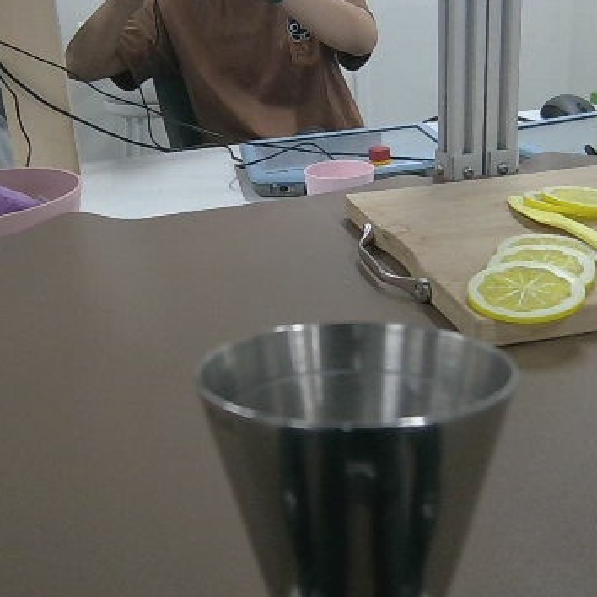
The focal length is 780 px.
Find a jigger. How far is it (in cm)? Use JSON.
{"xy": [354, 430], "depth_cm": 14.8}
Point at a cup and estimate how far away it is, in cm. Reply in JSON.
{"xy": [329, 174], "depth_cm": 85.0}
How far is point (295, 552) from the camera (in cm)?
16.3
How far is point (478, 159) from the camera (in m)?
0.665
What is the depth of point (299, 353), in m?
0.226
